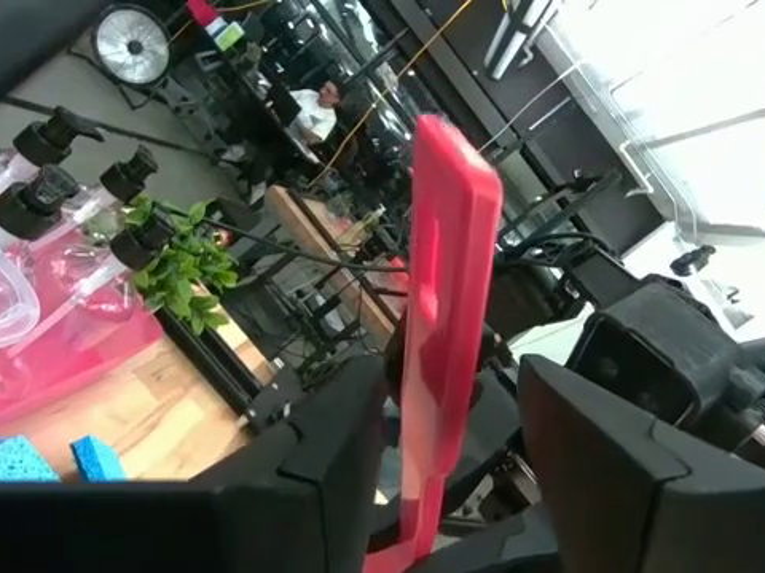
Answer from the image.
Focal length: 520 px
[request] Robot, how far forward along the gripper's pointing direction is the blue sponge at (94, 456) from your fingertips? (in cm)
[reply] 22 centimetres
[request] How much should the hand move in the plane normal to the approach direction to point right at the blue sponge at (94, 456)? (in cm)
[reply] Left: 25 centimetres, down: 19 centimetres
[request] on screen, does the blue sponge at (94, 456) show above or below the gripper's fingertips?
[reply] Below
